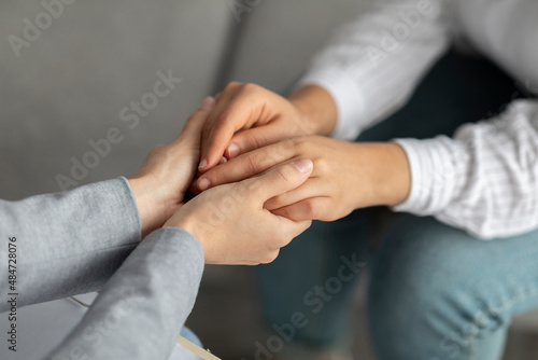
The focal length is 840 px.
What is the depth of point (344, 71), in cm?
88.6
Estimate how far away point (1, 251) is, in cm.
59.5
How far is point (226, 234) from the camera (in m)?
0.668
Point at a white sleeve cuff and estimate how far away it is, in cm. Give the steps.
Pixel: (429, 175)
Edge pixels: (425, 215), (433, 139)
Span in the image = sqrt((433 - 425)**2 + (215 - 139)**2) = 76 px
True span ~ 7.0 cm
Distance = focal length * true span / span in the image = 840 * 7.0 / 76 = 77.4 cm
